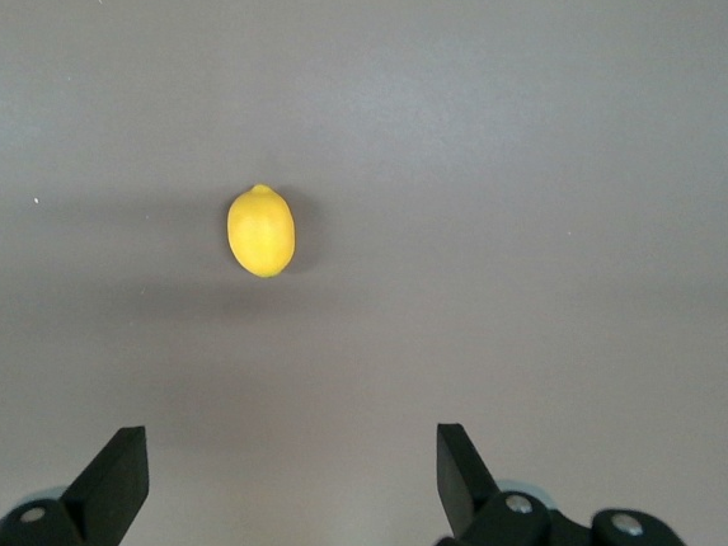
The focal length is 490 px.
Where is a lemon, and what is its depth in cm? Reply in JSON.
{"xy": [261, 220], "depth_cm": 46.4}
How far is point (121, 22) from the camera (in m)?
0.480
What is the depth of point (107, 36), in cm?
48.4
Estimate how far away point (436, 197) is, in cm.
51.0
